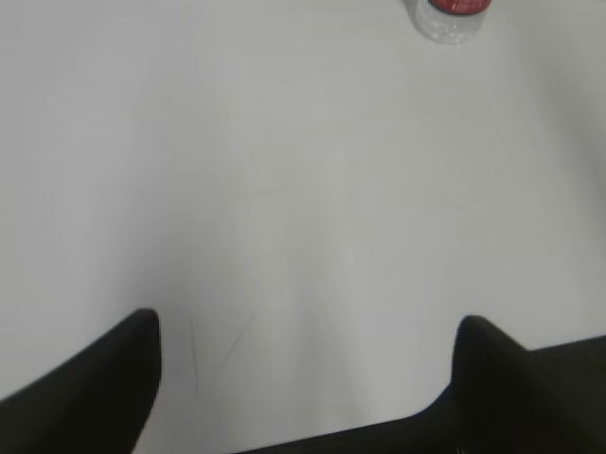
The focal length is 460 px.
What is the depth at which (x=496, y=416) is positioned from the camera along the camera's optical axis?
0.320 ft

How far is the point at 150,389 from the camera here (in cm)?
11.1

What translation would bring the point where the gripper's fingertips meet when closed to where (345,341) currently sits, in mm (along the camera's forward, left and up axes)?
(203, -25, -57)

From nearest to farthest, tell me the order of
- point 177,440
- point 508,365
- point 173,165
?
1. point 508,365
2. point 177,440
3. point 173,165

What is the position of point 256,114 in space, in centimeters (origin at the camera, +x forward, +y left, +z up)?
(41.8, 4.5, 8.9)

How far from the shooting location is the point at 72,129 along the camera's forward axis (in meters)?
0.42

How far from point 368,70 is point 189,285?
254 mm

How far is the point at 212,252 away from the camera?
0.36 m

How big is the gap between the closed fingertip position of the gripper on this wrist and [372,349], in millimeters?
213

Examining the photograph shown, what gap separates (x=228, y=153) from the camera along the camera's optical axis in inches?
15.75

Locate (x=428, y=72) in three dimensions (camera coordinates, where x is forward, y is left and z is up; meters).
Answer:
(0.432, -0.113, 0.131)

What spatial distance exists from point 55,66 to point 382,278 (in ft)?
1.22

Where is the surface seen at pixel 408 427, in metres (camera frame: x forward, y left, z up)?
(0.296, -0.065, -0.136)

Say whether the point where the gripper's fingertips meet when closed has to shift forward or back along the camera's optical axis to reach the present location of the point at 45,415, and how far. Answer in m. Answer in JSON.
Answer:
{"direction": "back", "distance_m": 0.047}

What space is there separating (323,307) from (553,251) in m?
0.17

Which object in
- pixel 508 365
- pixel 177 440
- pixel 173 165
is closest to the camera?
pixel 508 365

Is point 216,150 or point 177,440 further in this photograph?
point 216,150

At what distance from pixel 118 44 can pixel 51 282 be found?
0.25 meters

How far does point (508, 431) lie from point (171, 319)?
0.922 ft

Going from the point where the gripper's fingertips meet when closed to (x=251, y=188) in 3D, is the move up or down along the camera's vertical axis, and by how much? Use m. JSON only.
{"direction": "up", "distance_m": 0.053}

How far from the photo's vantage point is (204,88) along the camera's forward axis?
435 mm

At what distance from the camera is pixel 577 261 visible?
13.40 inches

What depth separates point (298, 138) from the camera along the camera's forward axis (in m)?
0.40

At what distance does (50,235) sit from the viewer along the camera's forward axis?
0.37m

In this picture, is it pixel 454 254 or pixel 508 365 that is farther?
pixel 454 254

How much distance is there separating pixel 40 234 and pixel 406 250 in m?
0.29

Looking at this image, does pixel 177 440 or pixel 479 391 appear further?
pixel 177 440
